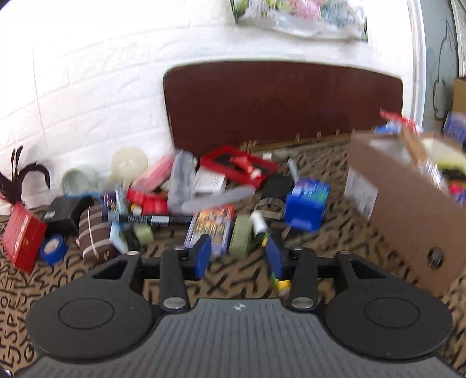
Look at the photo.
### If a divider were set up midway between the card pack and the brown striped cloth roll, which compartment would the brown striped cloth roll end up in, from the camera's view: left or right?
left

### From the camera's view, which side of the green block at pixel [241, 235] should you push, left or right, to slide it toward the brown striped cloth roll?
right

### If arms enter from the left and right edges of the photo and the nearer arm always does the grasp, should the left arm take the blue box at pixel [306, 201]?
no

